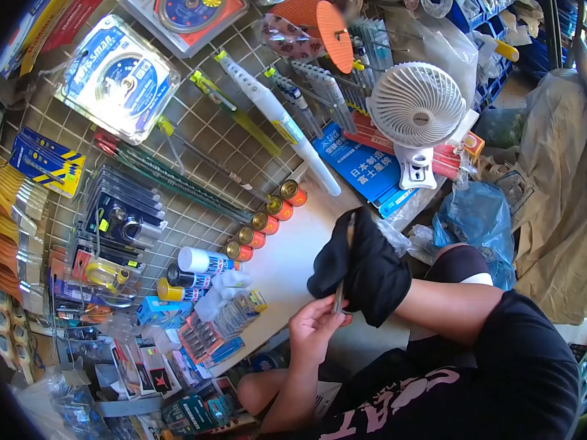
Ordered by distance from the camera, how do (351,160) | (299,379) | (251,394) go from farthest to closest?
1. (351,160)
2. (251,394)
3. (299,379)

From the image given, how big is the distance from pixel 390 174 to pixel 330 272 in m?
0.31

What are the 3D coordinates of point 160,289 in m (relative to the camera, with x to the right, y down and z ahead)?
(-0.377, 0.195, 0.536)

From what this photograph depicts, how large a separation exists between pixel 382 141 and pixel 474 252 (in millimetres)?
351

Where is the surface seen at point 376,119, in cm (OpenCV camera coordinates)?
(15.8, -19.6, 38.6)

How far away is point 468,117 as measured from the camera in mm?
470

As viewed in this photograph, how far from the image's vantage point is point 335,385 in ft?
1.49

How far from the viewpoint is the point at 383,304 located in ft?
0.97

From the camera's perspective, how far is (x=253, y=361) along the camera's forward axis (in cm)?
82.2

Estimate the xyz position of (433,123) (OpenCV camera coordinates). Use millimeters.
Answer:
(243, -170, 316)

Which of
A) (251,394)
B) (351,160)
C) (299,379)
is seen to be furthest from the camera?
(351,160)

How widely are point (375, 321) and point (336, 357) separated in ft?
2.08

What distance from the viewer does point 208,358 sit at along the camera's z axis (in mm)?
627

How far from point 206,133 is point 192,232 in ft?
0.94

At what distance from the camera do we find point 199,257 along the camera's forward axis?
1.742 ft

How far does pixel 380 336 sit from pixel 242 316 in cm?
56.7

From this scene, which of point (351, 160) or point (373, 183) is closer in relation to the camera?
point (373, 183)

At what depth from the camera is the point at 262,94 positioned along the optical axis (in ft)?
0.72

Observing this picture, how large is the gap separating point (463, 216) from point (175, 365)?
1090mm

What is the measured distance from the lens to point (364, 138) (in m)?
0.54

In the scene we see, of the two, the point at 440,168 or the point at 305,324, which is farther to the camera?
the point at 440,168

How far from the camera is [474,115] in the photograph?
1.518 feet
